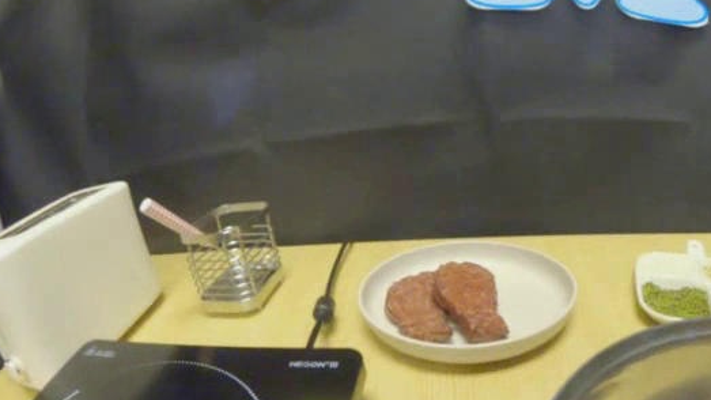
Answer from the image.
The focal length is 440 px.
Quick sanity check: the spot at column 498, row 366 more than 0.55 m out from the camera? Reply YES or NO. NO
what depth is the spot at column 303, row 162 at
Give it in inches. It's 25.6 in away.
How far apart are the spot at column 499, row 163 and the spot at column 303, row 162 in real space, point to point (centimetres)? Around 28.5 cm, point to point.
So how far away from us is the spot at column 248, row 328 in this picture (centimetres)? I'd say 44.7 cm.
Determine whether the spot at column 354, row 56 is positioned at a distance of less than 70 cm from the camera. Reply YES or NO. YES
